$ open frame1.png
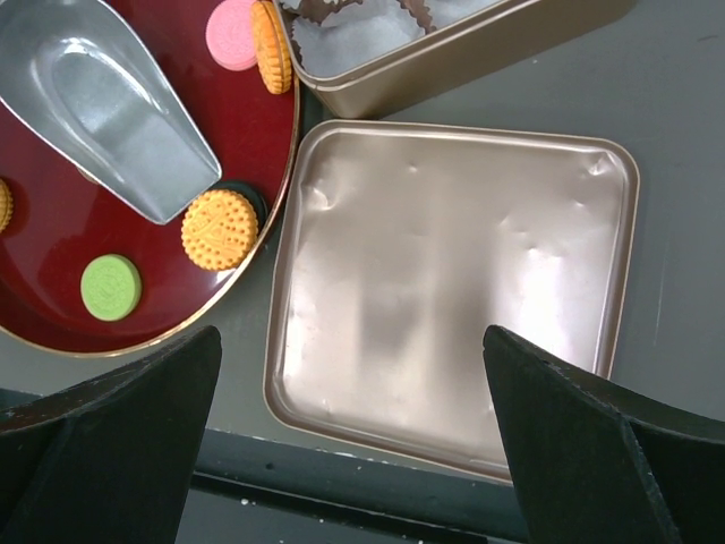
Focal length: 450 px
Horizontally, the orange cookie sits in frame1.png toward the left.
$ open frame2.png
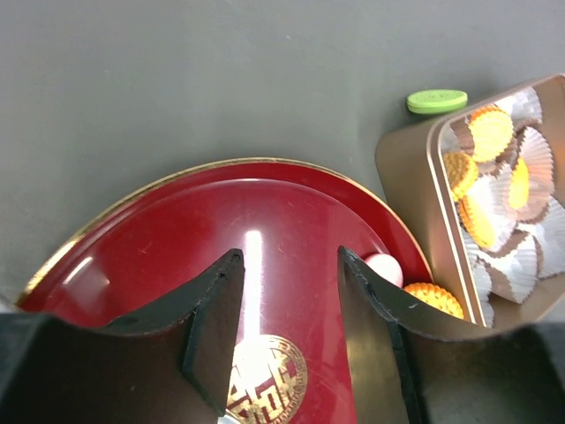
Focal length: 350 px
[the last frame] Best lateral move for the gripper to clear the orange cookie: left.
